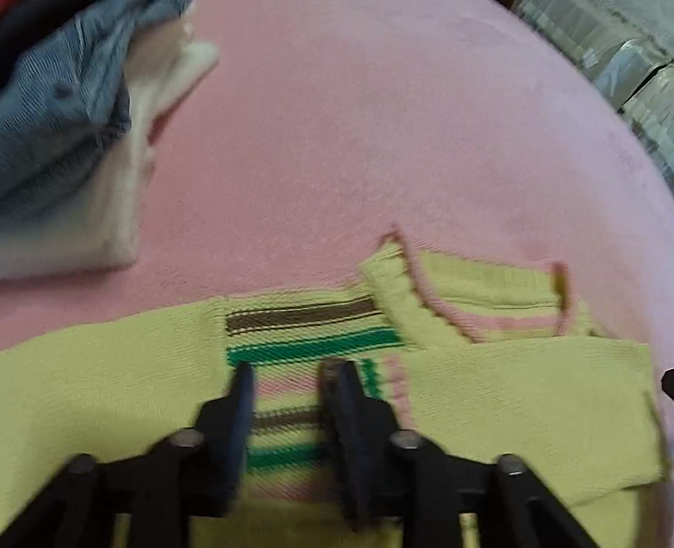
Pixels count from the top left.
the spot at pixel (447,288) observed depth - 164 mm.
the spot at pixel (275,334) distance from viewpoint - 130 mm.
the spot at pixel (85,309) distance to camera - 125 mm.
farther item, the spot at pixel (542,100) vs the spot at pixel (381,475) - The spot at pixel (542,100).
d_depth(the spot at pixel (488,51), the spot at pixel (580,212)) - 168 mm.
point-to-point distance the spot at pixel (275,334)–the spot at pixel (488,51) - 534 mm.
